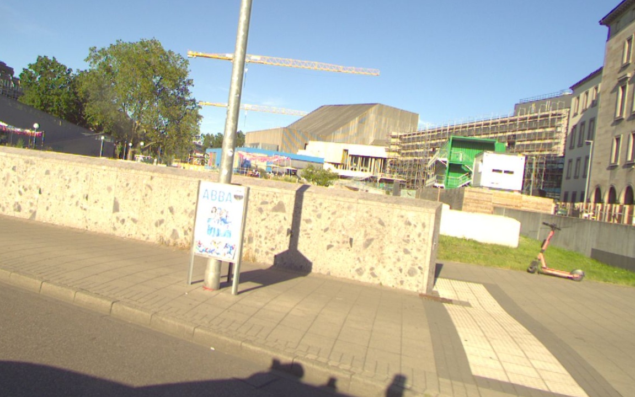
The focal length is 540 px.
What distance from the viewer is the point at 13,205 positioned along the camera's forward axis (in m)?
10.6

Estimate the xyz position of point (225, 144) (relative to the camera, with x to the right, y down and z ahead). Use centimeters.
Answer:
(-112, -63, 647)

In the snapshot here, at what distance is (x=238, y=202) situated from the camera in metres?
6.45

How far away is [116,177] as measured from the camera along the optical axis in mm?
10198

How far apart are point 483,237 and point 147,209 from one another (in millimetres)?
14082

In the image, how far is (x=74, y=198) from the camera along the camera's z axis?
406 inches

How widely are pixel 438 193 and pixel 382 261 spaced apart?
176 feet

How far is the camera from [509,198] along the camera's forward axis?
4335cm

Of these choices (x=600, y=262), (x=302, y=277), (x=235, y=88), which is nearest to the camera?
(x=235, y=88)

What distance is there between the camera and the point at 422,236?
9381mm

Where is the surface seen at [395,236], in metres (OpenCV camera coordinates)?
(1.26, 0.60, 9.43)

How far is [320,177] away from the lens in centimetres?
5107

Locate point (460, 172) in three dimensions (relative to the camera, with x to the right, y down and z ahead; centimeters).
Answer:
(1613, -296, 6614)

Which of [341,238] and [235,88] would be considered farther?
[341,238]

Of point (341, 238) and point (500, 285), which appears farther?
point (500, 285)

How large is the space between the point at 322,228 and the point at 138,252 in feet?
10.4

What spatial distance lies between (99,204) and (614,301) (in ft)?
32.8

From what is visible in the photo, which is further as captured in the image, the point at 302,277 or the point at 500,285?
the point at 500,285

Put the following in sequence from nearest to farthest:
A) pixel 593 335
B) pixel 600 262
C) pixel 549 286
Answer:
pixel 593 335, pixel 549 286, pixel 600 262

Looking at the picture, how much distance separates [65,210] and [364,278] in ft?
19.6

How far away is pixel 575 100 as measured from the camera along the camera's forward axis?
78.3 meters

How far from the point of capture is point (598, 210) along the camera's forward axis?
50910 millimetres

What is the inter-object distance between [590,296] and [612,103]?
157ft
